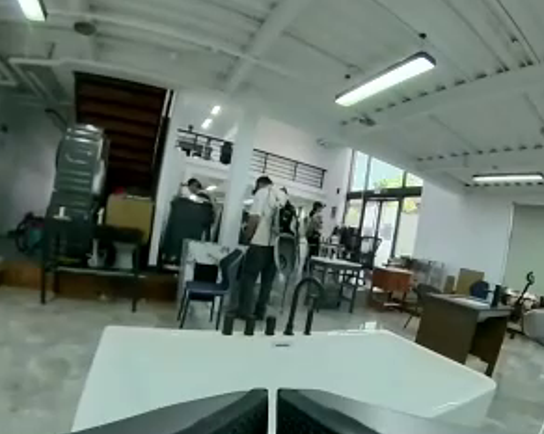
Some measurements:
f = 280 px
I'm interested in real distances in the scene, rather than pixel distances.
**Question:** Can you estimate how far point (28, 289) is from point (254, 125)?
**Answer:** 10.9ft

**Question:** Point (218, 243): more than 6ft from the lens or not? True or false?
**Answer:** true

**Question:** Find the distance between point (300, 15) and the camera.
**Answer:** 7.0ft

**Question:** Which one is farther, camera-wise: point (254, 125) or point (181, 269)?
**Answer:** point (254, 125)

